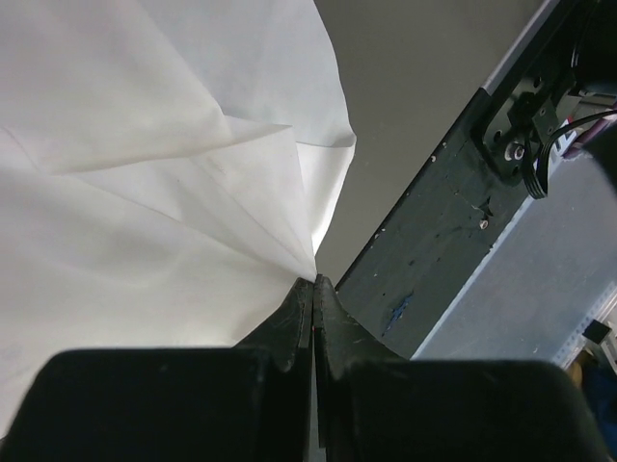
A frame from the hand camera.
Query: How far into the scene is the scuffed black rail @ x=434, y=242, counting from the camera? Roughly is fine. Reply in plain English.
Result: Relative to the camera, the scuffed black rail @ x=434, y=242 sits at a depth of 249 mm.
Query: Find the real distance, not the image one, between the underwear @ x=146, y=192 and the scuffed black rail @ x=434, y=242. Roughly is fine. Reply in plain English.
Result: The segment joining the underwear @ x=146, y=192 and the scuffed black rail @ x=434, y=242 has a length of 181 mm.
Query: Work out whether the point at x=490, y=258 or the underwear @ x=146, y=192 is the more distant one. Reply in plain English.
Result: Of the point at x=490, y=258 and the underwear @ x=146, y=192, the one sitting further away is the point at x=490, y=258.
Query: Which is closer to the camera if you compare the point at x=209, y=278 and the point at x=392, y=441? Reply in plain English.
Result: The nearer to the camera, of the point at x=209, y=278 and the point at x=392, y=441, is the point at x=392, y=441.
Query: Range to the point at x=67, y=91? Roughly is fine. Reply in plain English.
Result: The point at x=67, y=91 appears at a camera distance of 113 mm.
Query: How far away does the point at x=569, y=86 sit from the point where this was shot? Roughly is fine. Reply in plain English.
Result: The point at x=569, y=86 sits 235 mm from the camera.
